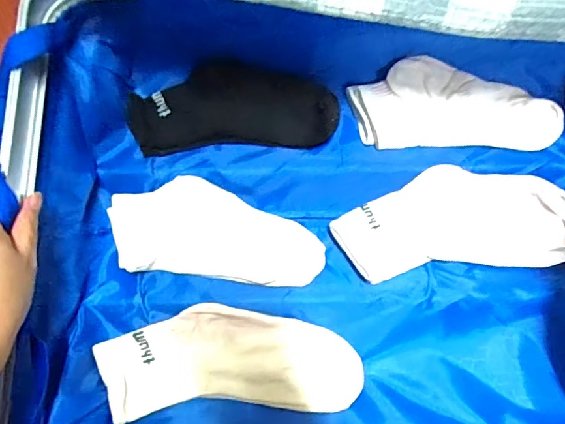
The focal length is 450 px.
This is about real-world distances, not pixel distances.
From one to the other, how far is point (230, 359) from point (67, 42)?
1.116 ft

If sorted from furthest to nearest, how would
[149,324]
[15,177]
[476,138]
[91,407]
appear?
[476,138]
[149,324]
[91,407]
[15,177]

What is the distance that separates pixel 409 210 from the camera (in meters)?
0.48

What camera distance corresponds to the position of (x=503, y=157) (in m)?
0.49

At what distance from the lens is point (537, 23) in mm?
372

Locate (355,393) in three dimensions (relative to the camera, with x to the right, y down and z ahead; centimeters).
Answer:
(6.9, 17.0, 42.5)

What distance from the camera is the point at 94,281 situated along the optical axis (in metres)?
0.46

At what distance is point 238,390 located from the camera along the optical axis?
44.0 centimetres

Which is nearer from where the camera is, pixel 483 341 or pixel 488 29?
pixel 488 29

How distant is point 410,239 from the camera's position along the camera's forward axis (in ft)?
1.57

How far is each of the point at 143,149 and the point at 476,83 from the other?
14.90 inches

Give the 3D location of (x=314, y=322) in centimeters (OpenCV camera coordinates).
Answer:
(3.2, 11.0, 45.1)

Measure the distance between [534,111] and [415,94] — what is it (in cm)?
13.1

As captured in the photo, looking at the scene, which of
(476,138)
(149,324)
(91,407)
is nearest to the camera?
(91,407)

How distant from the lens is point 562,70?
51.5 centimetres

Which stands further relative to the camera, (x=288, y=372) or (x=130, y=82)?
(x=130, y=82)

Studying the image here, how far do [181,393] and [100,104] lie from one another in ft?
1.00

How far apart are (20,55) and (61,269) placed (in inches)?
7.31

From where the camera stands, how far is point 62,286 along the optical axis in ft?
1.35

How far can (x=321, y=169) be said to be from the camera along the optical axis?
482mm

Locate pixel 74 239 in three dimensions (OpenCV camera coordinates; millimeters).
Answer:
(-199, 26, 432)

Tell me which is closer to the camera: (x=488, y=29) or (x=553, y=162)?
(x=488, y=29)

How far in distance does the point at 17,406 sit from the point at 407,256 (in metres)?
0.37
